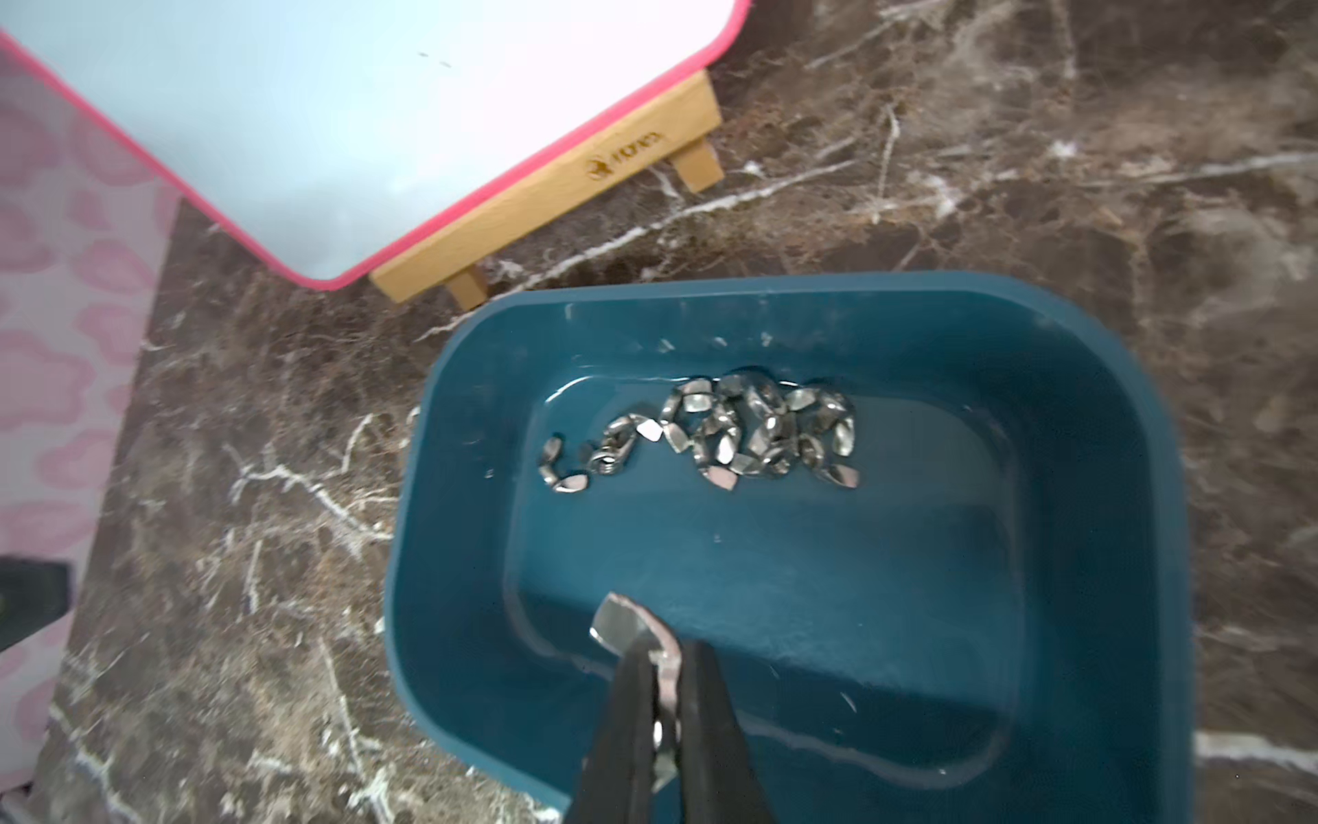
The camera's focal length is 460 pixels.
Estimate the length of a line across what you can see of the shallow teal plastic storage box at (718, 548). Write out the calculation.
Real size ≈ 24.7 cm
Edges: (394, 548), (1185, 548)
Apparent size = 1185 − 394 = 791 px
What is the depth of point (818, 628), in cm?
18.3
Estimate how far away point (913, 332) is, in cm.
15.2
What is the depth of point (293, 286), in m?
0.385
